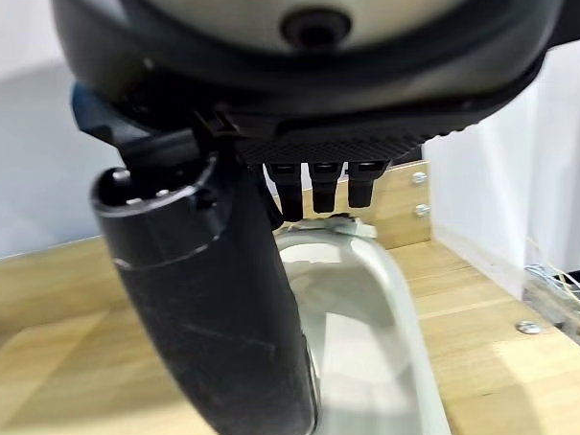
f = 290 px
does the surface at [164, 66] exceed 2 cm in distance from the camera yep
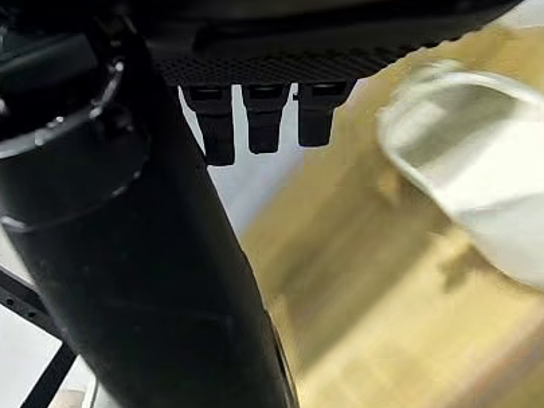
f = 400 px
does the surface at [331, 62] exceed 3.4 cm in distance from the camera yep
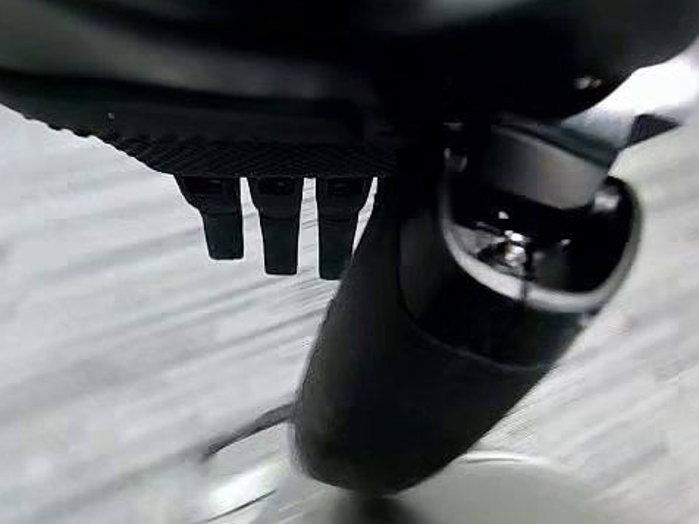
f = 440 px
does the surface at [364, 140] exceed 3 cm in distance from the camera yep
